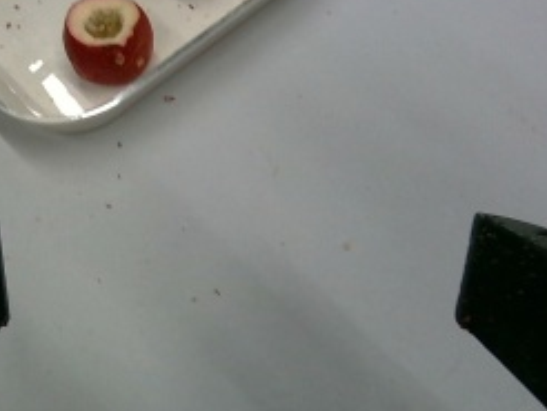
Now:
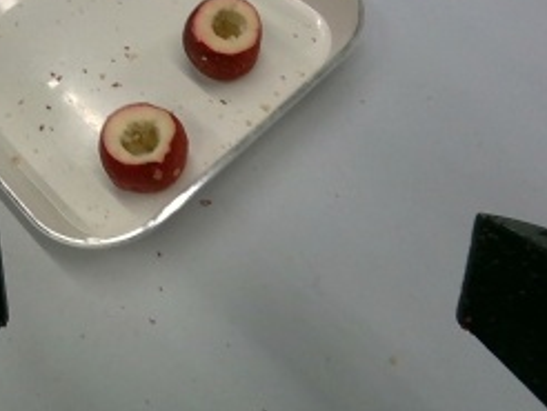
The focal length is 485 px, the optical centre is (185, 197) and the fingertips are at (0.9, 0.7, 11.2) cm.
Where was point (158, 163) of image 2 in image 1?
[121, 46]
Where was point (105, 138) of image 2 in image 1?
[69, 22]
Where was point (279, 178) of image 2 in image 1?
[242, 78]
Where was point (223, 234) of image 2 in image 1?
[184, 127]
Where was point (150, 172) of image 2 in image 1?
[112, 55]
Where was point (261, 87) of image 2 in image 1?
out of view
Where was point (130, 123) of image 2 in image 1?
[95, 10]
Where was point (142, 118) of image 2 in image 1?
[107, 6]
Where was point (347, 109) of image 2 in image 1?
[314, 20]
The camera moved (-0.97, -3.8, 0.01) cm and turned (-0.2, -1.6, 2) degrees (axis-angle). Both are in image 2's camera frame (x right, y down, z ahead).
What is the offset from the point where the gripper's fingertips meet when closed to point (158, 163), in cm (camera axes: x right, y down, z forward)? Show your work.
Same point in image 1: (121, 46)
Lens distortion: small
With the camera's turn undone = (121, 46) rotated by (0.2, 1.6, -2) degrees = (129, 47)
Disparity in y = 47 - 163 = -116 px
Pixels from centre = 47 - 197 = -150 px
Depth = (focal length · move down - pixels from centre · move ahead) / disparity = (485 · (-3.8) - (-150) · 0.01) / (-116) = (-1843 - (-1.5)) / (-116) = -1841.5 / (-116) = 15.9 cm
Right of the camera = (x - centre x) · depth / focal length = (158 - 185) · 15.9 / 485 = -0.9 cm
Down from the camera = (y - centre y) · depth / focal length = (163 - 197) · 15.9 / 485 = -1.1 cm
Offset = (right, down, depth) - fingertips = (-0.9, -1.1, 15.9) - (0.9, 0.7, 11.2) = (-1.8, -1.8, 4.7) cm
Between the fingers? no
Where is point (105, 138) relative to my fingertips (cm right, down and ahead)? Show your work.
Same point in image 1: (69, 22)
Lens distortion: small
With the camera's turn undone = (69, 22) rotated by (0.2, 1.6, -2) degrees = (77, 25)
Disparity in y = 25 - 138 = -113 px
Pixels from centre = 25 - 197 = -172 px
Depth = (focal length · move down - pixels from centre · move ahead) / disparity = (485 · (-3.8) - (-172) · 0.01) / (-113) = (-1843 - (-1.72)) / (-113) = -1841.28 / (-113) = 16.3 cm
Right of the camera = (x - centre x) · depth / focal length = (105 - 185) · 16.3 / 485 = -2.7 cm
Down from the camera = (y - centre y) · depth / focal length = (138 - 197) · 16.3 / 485 = -2.0 cm
Offset = (right, down, depth) - fingertips = (-2.7, -2.0, 16.3) - (0.9, 0.7, 11.2) = (-3.6, -2.7, 5.1) cm
Between the fingers? no
